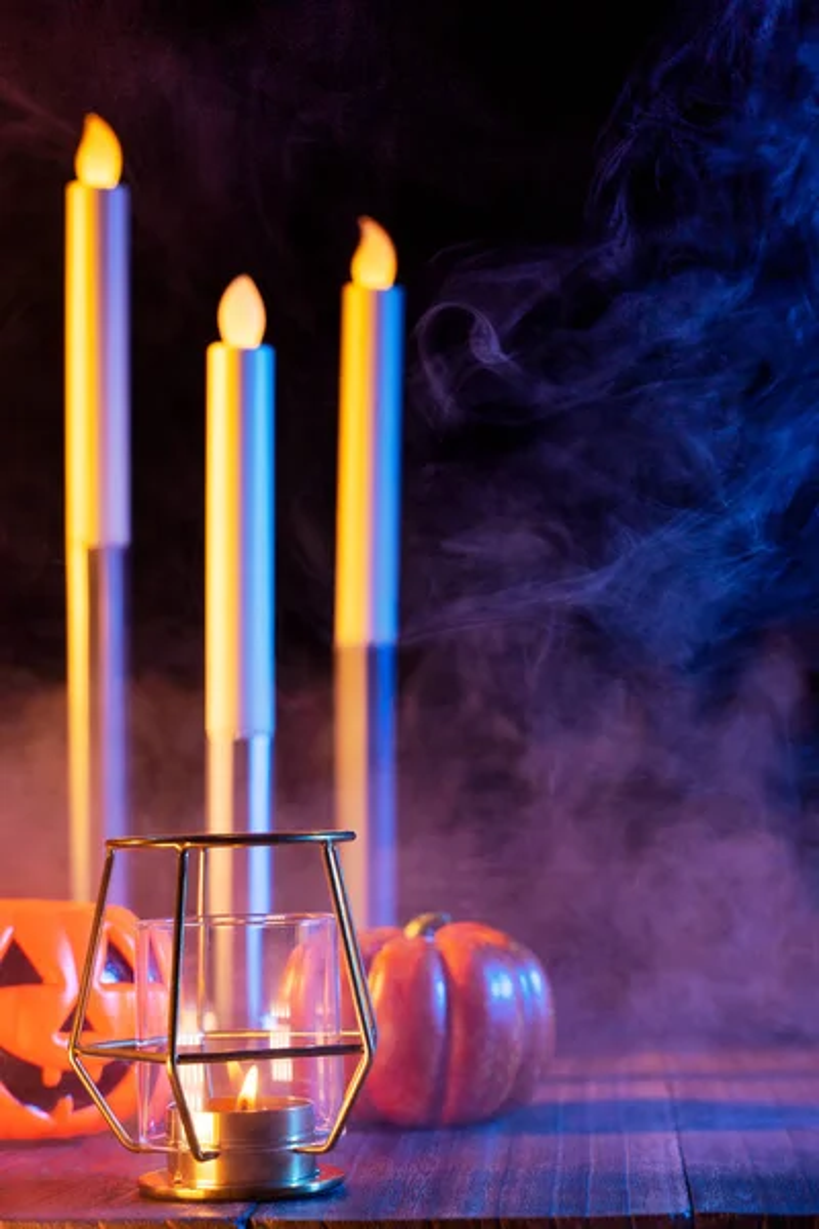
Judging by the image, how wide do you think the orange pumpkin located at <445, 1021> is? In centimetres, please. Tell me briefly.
I'd put it at 8.8 centimetres.

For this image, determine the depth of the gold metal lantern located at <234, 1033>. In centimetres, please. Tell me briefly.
It's about 78.0 centimetres away.

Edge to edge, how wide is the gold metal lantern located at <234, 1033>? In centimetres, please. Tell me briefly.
Roughly 9.8 centimetres.

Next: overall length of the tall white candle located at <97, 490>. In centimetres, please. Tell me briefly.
Somewhere around 25.8 centimetres.

